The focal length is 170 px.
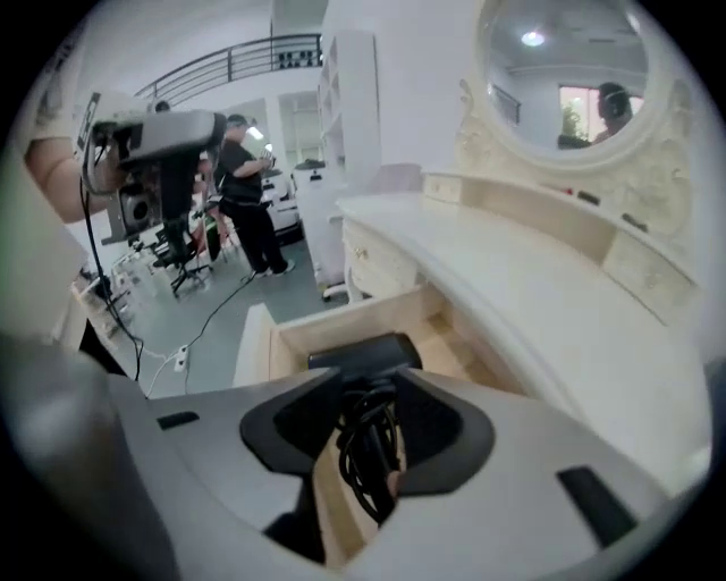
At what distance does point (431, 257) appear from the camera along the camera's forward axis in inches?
9.36

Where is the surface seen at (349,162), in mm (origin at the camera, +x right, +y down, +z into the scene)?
(-119, -893, 1078)

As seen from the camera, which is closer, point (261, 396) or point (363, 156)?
point (261, 396)

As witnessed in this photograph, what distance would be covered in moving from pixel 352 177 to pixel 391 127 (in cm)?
44.9

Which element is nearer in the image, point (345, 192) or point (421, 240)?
point (421, 240)

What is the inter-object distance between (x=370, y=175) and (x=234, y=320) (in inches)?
62.17

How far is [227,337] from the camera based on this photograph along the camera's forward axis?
1.059 metres

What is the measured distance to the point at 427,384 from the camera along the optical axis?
0.081m

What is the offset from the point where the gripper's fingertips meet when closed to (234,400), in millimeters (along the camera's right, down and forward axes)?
(-49, -5, -52)

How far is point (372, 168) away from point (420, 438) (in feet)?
4.624

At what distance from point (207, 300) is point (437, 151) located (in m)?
2.289

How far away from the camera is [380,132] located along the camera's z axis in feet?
3.036

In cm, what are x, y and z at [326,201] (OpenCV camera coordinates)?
(-30.7, -65.0, 121.1)

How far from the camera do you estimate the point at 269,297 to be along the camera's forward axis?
4.720 feet

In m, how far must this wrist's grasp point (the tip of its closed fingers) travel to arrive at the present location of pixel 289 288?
1.605

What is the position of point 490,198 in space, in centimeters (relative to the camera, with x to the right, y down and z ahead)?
(38.1, -27.3, 42.5)

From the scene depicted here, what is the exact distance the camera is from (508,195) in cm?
36.8

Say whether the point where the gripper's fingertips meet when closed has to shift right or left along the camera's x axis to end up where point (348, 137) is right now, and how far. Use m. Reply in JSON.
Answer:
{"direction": "left", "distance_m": 0.114}

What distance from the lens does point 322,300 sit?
1409 millimetres

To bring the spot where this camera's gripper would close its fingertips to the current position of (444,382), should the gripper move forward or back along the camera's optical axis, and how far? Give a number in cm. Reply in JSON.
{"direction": "back", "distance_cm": 2.8}

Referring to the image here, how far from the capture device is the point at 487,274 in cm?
19.9

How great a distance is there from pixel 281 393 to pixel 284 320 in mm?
1301

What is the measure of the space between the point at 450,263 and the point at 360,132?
1.248m

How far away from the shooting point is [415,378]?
0.296 ft

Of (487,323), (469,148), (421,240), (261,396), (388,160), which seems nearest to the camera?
(261,396)

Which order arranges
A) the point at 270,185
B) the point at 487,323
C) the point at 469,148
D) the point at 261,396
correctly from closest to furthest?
the point at 261,396 < the point at 487,323 < the point at 469,148 < the point at 270,185

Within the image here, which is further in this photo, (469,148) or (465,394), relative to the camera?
(469,148)
